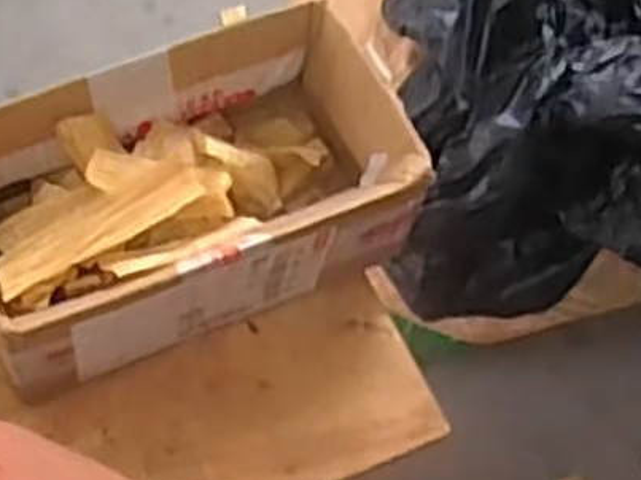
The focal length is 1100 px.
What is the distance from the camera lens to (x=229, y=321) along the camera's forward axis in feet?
1.82

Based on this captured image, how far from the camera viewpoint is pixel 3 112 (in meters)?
0.50

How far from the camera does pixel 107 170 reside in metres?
0.52

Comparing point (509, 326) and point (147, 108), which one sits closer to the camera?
point (147, 108)

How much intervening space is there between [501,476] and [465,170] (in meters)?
0.31

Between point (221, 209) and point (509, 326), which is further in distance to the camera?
point (509, 326)

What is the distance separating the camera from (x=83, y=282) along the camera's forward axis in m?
0.51

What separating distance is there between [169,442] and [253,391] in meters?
0.05

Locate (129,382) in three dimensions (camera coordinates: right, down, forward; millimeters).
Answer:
(-96, 71, 547)

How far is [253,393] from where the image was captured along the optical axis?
1.811 ft

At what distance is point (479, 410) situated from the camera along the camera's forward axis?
945mm

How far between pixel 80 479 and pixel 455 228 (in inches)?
18.51

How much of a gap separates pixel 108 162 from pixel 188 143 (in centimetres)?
4.7

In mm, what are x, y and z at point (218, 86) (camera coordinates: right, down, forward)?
(-52, -79, 561)

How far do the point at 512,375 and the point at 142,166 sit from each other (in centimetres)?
52.9

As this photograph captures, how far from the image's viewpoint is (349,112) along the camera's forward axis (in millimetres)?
564

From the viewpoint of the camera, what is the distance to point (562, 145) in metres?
0.76

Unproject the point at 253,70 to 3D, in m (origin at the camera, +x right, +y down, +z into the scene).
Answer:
(-0.035, -0.087, 0.565)

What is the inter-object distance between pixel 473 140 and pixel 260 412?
26.8 cm

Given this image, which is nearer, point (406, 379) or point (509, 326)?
point (406, 379)

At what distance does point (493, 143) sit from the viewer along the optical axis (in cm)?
72.6
